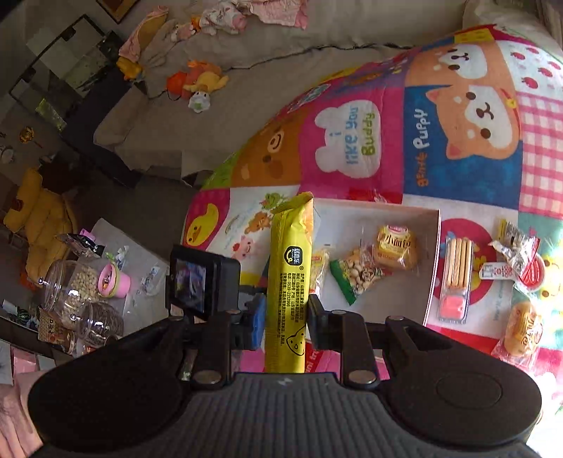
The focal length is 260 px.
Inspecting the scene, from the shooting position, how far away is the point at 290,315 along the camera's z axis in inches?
4.81

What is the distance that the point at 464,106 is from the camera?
0.943 feet

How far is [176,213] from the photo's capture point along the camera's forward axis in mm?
1390

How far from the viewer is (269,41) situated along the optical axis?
0.90m

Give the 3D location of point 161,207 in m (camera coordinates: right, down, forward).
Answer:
(-0.791, -0.189, 1.503)

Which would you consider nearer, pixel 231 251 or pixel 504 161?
pixel 504 161

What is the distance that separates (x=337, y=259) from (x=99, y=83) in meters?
2.00

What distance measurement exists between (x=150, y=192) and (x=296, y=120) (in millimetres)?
1546

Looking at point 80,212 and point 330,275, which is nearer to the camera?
point 330,275

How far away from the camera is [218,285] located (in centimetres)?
21.3

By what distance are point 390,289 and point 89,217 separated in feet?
9.00

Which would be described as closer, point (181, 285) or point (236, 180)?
point (181, 285)

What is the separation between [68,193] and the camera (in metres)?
2.22

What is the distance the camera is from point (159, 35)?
1.10 metres

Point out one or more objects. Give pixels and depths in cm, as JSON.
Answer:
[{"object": "long yellow snack packet", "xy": [290, 254], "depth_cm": 12.7}]

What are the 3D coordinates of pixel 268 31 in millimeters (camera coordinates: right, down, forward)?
(-88, -861, 859)

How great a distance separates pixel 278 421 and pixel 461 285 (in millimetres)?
319

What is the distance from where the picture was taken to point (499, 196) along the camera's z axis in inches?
11.32
